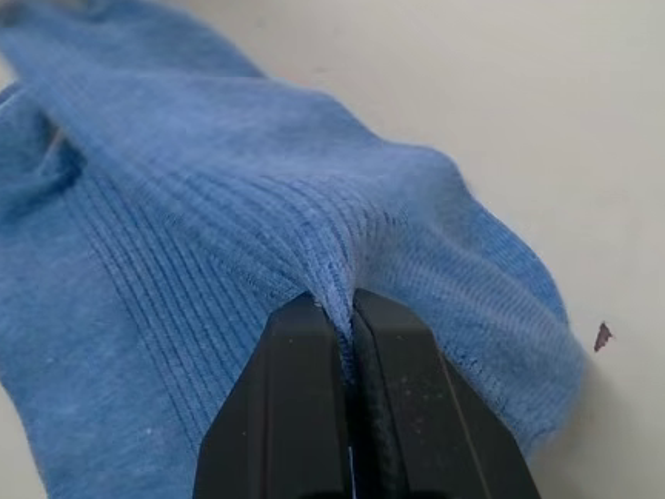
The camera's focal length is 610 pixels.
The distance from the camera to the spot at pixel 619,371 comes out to 5.4 in.
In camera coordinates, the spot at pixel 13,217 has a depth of 7.3 in.
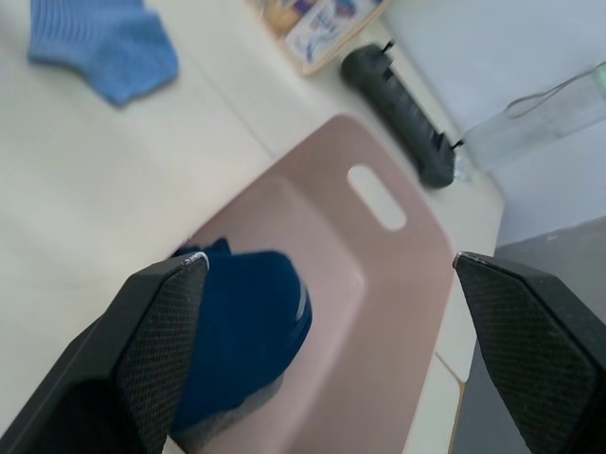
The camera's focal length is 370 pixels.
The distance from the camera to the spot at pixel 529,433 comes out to 2.8 in.
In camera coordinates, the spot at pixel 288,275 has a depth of 8.4 in.
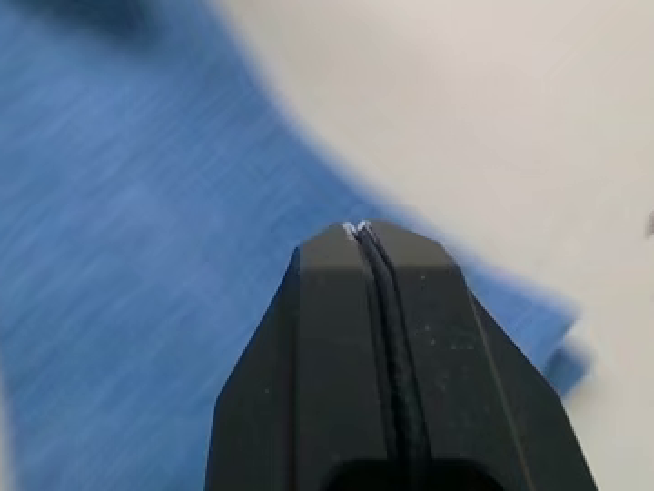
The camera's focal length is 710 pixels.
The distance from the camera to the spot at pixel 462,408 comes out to 2.5 in.
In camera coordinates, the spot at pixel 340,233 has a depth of 3.6 in.
